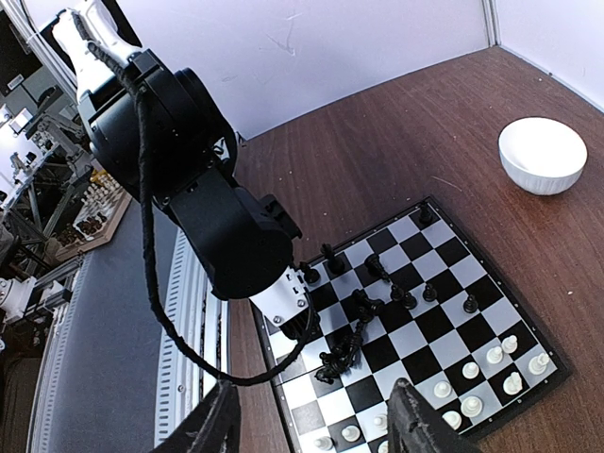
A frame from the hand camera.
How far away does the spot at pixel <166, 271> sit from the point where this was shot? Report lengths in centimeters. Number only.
54.6
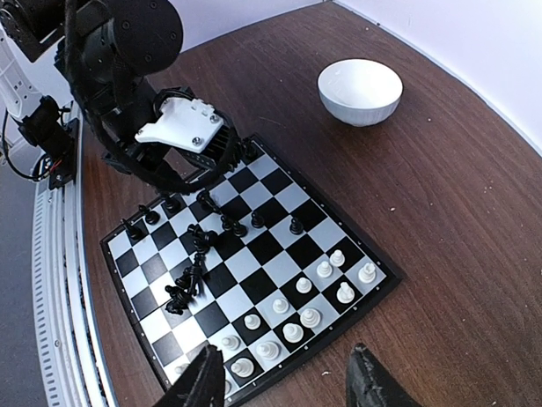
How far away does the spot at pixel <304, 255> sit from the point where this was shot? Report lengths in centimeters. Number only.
32.2
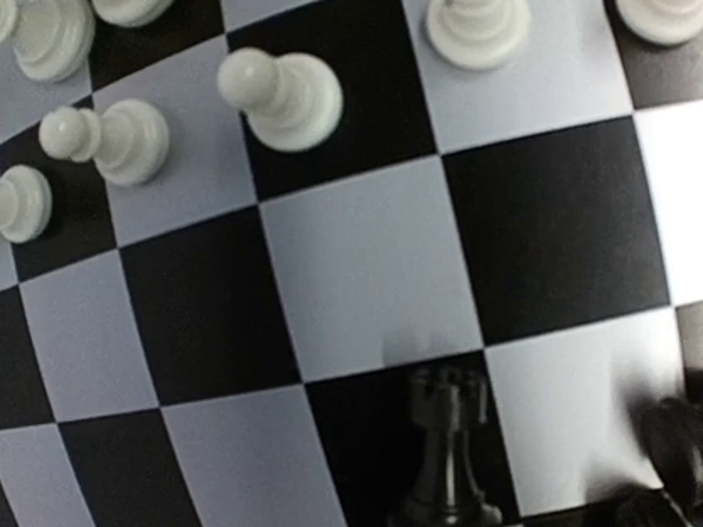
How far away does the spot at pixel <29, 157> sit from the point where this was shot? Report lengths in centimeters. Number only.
11.0
